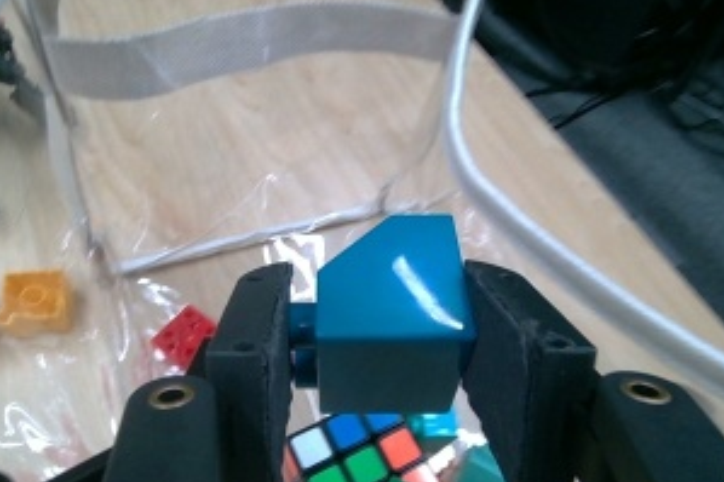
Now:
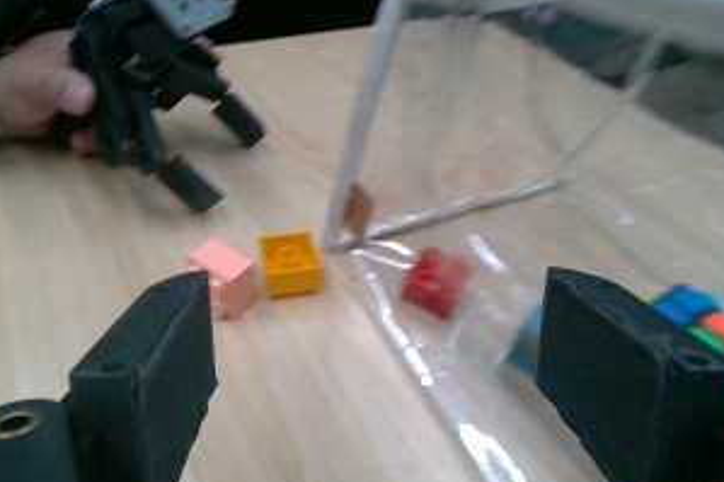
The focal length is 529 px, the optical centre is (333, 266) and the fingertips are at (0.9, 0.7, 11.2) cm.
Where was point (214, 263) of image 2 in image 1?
out of view
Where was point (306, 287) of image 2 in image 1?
[51, 329]
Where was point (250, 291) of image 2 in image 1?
out of view
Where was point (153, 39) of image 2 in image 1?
out of view
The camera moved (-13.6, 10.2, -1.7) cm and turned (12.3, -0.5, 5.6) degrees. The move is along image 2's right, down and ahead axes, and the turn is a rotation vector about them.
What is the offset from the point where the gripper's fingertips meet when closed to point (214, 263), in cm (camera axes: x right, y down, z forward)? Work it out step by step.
Match in image 1: out of view, so can't triangulate
Depth by eye ≈ 27.8 cm
Right of the camera = (x − centre x) × depth / focal length = (214 − 333) × 27.8 / 529 = -6.3 cm
Down from the camera = (y − centre y) × depth / focal length = (263 − 266) × 27.8 / 529 = -0.2 cm
Offset = (right, down, depth) − fingertips = (-6.3, -0.2, 27.8) − (0.9, 0.7, 11.2) = (-7.2, -0.9, 16.6) cm
Would closing now pinch that exact spot? no
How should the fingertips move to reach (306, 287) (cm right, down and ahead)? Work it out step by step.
Match in image 1: (51, 329)
Lens distortion: small
Corrected for the turn = (51, 329) rotated by (-12.3, 0.5, -5.6) degrees = (55, 478)
Parallax in x = 55 − 306 = -251 px
Pixels from centre = 55 − 333 = -278 px
Depth = (focal length × move right − pixels from centre × move ahead) / parallax = (529 × (-13.6) − (-278) × (-1.7)) / (-251) = (-7194.4 − 472.6) / (-251) = -7667 / (-251) = 30.5 cm
Right of the camera = (x − centre x) × depth / focal length = (306 − 333) × 30.5 / 529 = -1.6 cm
Down from the camera = (y − centre y) × depth / focal length = (287 − 266) × 30.5 / 529 = 1.2 cm
Offset = (right, down, depth) − fingertips = (-1.6, 1.2, 30.5) − (0.9, 0.7, 11.2) = (-2.5, 0.5, 19.3) cm
Would closing now pinch that exact spot? no
